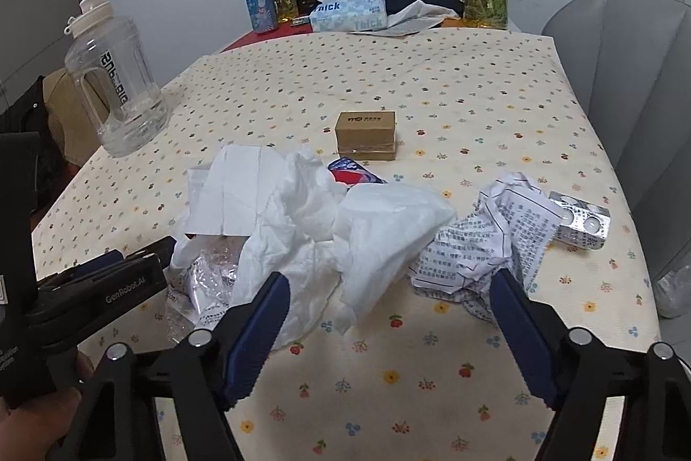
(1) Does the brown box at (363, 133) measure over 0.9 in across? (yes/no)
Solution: Yes
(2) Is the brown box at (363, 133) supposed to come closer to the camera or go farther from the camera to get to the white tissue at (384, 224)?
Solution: Closer
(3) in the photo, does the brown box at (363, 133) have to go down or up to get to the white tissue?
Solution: Down
